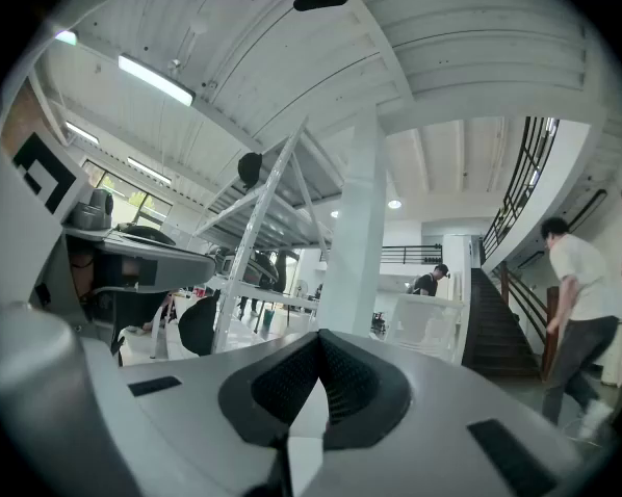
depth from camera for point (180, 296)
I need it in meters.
1.374
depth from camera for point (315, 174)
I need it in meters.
1.017
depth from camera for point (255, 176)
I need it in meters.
0.821
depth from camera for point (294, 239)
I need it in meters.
1.171
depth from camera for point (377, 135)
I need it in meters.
0.996
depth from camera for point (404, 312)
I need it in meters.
0.800
